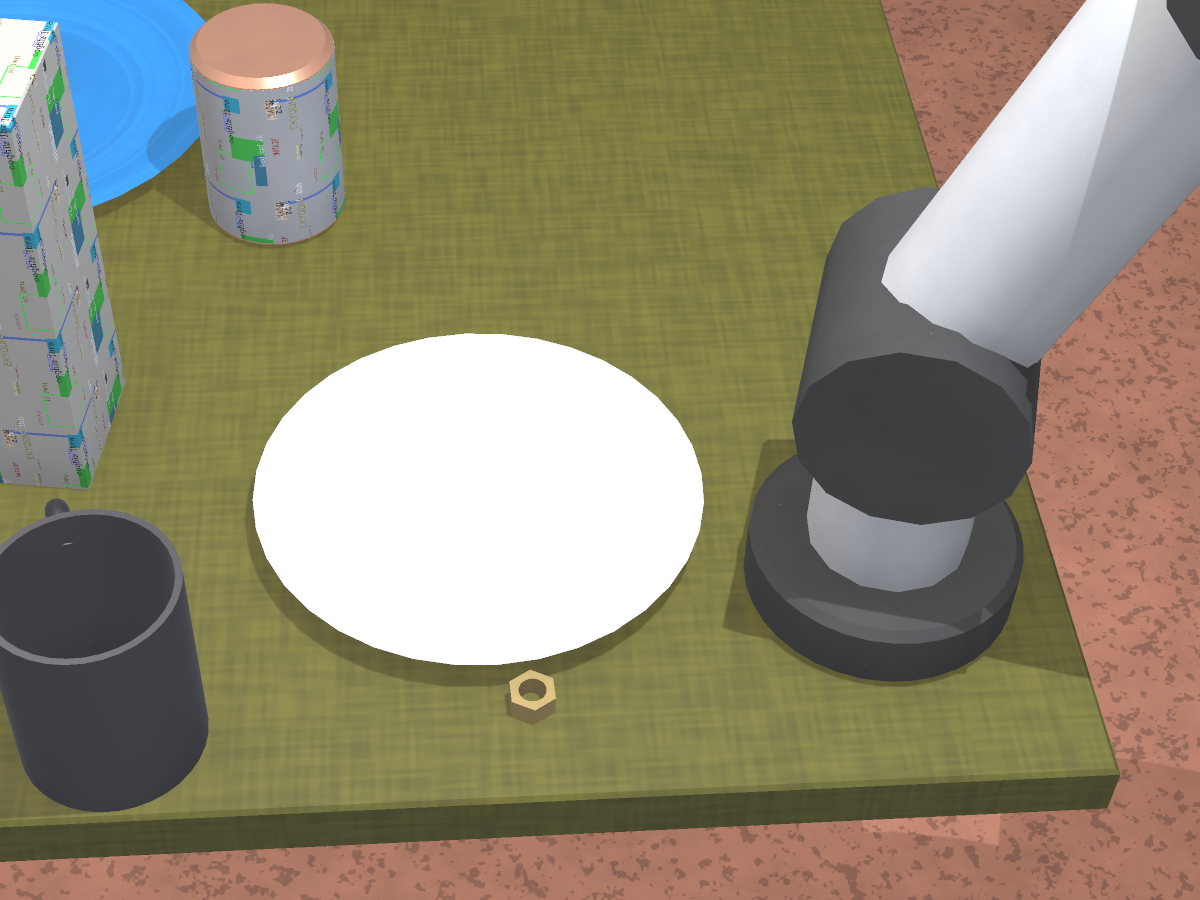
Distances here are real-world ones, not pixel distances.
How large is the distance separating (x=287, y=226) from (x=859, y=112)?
13.79 inches

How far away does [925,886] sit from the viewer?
1531mm

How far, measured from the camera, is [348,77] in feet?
3.925

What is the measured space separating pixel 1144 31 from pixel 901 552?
27.3 cm

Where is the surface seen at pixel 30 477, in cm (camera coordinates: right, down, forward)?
(-27.1, 1.3, 95.6)

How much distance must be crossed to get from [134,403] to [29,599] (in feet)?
0.622

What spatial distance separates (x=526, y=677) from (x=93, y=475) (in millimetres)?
244

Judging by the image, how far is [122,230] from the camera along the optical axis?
1.093 metres

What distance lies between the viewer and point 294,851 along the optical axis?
5.027 feet

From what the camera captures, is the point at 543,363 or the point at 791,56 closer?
the point at 543,363

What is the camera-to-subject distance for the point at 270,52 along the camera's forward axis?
102.5 cm

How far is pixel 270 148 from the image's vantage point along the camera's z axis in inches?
40.81

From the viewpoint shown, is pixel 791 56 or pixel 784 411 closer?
pixel 784 411

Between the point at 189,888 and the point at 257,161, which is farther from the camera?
the point at 189,888

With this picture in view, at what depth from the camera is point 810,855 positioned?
5.074 ft

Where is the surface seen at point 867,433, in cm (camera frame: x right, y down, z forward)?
(10.7, -0.7, 80.3)

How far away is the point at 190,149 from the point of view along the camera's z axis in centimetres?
114.3
